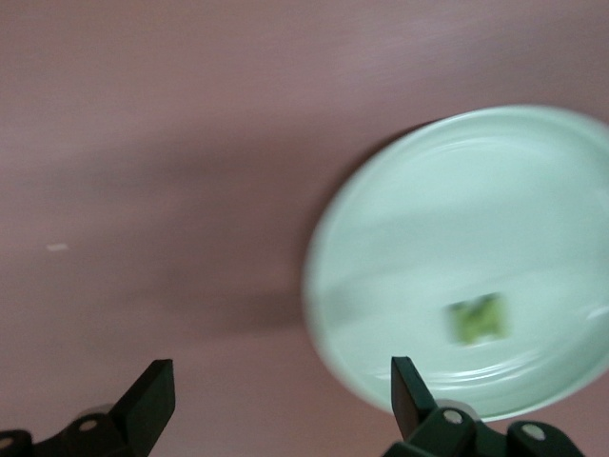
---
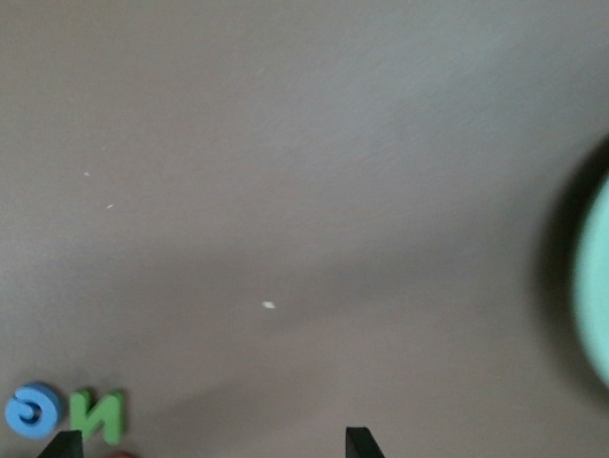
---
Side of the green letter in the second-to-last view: right.
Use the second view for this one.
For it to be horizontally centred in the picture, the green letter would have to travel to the right.
